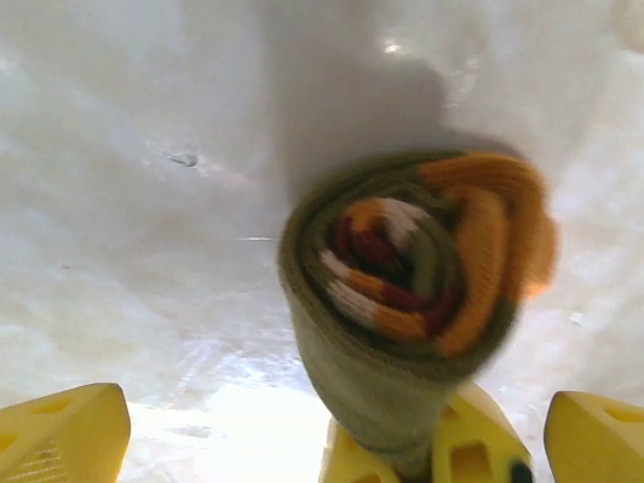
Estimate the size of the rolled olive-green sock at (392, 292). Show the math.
Real size ≈ 7.4 cm
Endpoints: (326, 405), (477, 151)
Apparent size = sqrt((477 - 326)^2 + (405 - 151)^2) = 295 px
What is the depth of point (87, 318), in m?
0.139
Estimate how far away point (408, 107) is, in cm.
11.8
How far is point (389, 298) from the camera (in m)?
0.098
